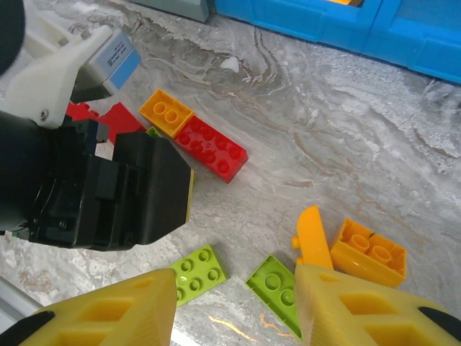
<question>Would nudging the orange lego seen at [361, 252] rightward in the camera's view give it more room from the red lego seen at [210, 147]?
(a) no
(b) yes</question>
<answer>b</answer>
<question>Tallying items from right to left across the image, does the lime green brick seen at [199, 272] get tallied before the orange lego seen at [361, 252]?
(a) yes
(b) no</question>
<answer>b</answer>
